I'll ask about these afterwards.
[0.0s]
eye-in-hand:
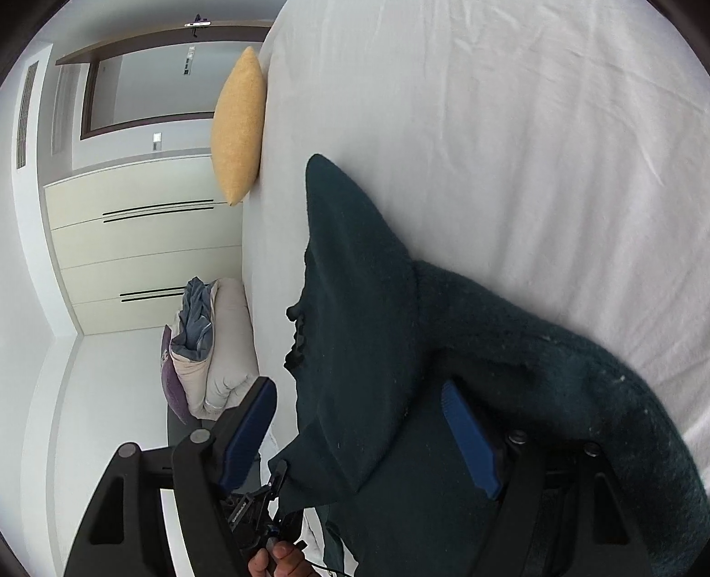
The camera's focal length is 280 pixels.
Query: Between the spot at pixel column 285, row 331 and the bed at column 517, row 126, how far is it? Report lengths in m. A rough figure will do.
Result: Around 0.49 m.
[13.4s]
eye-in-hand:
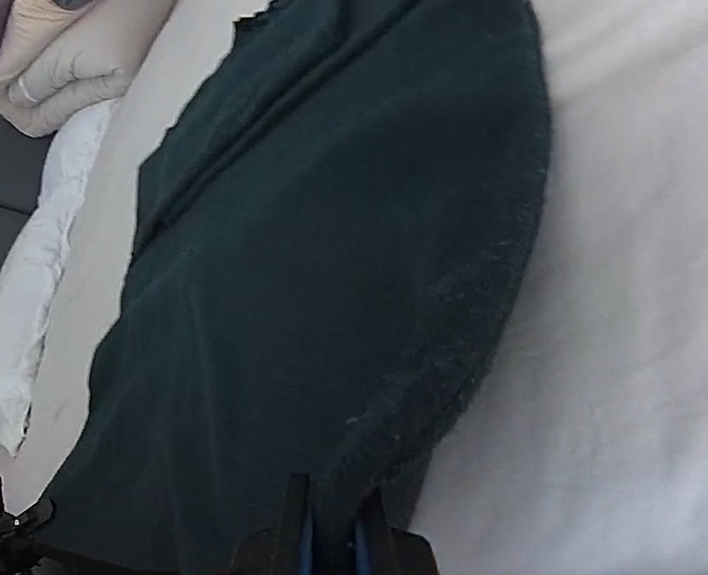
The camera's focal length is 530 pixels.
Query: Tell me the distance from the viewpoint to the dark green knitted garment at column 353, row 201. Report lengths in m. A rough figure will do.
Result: Around 0.25 m.
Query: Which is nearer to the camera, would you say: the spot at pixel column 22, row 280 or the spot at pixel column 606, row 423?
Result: The spot at pixel column 606, row 423.
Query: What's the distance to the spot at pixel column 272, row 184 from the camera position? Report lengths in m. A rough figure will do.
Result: Around 0.33 m.
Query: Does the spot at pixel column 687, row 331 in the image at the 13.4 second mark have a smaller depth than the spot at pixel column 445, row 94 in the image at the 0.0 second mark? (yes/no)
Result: No.
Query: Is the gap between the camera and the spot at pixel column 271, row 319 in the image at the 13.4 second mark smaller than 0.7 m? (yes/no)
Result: Yes.
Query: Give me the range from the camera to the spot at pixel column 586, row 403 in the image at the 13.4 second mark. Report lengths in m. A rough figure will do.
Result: Around 0.15 m.
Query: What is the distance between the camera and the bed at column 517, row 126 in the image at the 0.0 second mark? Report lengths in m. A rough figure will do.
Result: Around 0.07 m.
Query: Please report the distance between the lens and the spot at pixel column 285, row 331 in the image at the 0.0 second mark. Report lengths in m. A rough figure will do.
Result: Around 0.50 m.
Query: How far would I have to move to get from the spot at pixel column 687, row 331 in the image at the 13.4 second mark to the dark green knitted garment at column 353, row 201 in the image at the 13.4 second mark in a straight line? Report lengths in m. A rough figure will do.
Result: Around 0.16 m.
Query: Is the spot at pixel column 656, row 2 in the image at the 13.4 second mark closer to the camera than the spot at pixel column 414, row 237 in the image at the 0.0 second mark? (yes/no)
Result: No.
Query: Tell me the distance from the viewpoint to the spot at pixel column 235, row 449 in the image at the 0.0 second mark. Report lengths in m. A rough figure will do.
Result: Around 0.07 m.
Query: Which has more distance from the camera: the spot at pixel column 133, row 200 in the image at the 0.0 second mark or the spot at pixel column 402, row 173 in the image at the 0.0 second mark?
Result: The spot at pixel column 133, row 200 in the image at the 0.0 second mark.
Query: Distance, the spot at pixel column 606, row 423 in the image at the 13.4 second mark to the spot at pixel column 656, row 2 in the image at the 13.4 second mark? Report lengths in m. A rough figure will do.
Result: Around 0.16 m.
